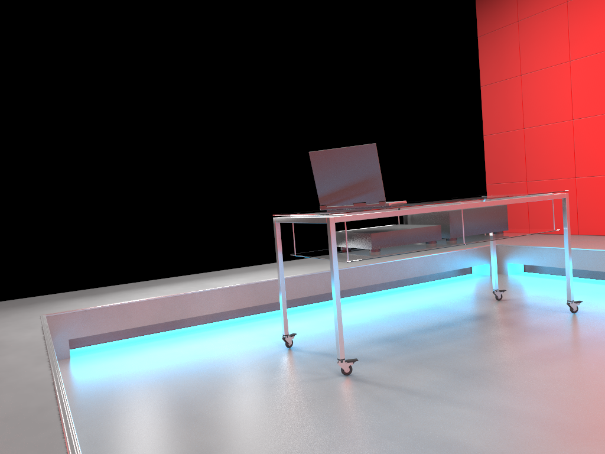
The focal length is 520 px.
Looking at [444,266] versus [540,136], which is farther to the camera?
[540,136]

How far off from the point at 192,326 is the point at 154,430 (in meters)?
1.54

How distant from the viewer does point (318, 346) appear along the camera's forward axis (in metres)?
2.69

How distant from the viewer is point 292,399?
200 cm

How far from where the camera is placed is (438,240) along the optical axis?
2780 millimetres

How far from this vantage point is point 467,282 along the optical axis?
410 centimetres

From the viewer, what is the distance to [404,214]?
235cm

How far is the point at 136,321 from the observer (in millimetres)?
2995

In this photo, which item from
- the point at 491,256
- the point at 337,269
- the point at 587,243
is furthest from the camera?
the point at 587,243

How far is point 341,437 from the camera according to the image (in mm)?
1660

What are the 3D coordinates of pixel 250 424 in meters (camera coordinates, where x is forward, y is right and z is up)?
(1.81, -0.18, -0.68)

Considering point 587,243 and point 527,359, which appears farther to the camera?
point 587,243

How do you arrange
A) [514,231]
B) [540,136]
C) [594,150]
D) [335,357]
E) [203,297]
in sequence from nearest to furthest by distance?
1. [335,357]
2. [514,231]
3. [203,297]
4. [594,150]
5. [540,136]

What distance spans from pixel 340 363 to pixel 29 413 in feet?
3.95

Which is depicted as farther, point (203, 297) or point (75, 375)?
point (203, 297)

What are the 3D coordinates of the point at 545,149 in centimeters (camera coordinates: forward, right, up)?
(478, 222, 71)

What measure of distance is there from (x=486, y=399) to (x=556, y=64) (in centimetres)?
377

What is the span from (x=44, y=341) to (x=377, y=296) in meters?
2.33

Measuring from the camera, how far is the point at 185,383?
89.5 inches

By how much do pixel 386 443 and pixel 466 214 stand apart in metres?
1.48

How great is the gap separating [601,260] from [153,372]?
118 inches

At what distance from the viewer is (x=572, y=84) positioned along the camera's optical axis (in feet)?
14.7

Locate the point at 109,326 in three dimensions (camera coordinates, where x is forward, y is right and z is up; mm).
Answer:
(2925, -1077, -556)
